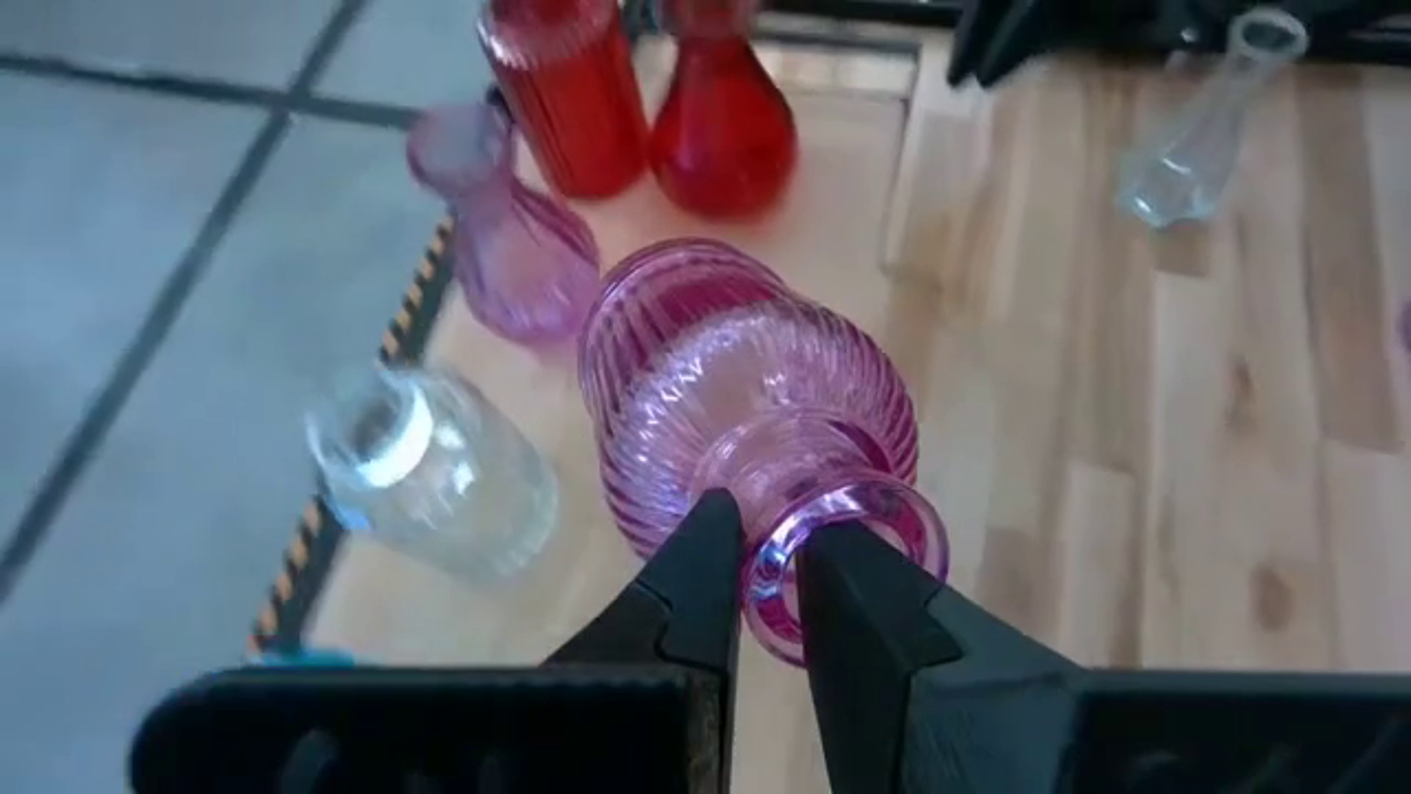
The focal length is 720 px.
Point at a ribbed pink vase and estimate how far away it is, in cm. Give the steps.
Location: (746, 400)
Opposite edges: (616, 517), (885, 357)
Size in the image = √((885 − 616)² + (517 − 357)²) = 313 px
Physical size ≈ 5.8 cm
Depth = focal length × physical size ÷ size in the image = 720 × 5.8 ÷ 313 = 13.3 cm
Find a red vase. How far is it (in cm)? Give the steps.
Location: (722, 131)
Opposite edges: (662, 109), (788, 109)
Size in the image = 788 − 662 = 126 px
Physical size ≈ 5.4 cm
Depth = focal length × physical size ÷ size in the image = 720 × 5.4 ÷ 126 = 30.9 cm
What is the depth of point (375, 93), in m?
1.86
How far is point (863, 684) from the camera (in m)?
0.08
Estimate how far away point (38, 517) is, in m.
1.44
